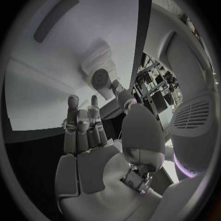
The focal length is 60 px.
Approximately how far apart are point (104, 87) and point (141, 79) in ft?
3.943

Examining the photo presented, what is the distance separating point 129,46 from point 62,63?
12.6cm

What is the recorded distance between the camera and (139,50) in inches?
4.64

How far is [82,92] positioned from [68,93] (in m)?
0.038

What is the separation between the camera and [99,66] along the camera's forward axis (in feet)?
0.335

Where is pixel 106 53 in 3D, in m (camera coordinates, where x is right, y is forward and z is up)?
(-0.004, 0.087, 0.076)

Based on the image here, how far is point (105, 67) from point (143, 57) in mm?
988

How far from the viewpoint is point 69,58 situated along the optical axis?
7.0 cm

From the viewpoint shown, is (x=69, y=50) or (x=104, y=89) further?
(x=104, y=89)

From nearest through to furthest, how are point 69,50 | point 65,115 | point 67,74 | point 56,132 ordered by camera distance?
1. point 69,50
2. point 67,74
3. point 65,115
4. point 56,132

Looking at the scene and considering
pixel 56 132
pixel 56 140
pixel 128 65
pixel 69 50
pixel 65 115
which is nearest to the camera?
pixel 69 50

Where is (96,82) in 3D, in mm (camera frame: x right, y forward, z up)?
(-22, 99, 38)

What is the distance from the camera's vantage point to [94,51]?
0.083 meters

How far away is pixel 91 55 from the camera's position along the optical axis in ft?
0.278

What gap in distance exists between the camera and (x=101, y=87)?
0.101 meters

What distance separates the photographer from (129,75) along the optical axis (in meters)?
0.207

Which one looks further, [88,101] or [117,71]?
[88,101]

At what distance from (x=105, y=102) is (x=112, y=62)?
0.205 metres

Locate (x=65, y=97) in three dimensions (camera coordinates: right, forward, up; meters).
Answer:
(-0.110, 0.131, 0.025)

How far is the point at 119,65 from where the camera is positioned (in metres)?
0.138

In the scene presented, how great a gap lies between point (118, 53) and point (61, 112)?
0.208m

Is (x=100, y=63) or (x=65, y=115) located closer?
(x=100, y=63)

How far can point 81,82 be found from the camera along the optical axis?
126 millimetres
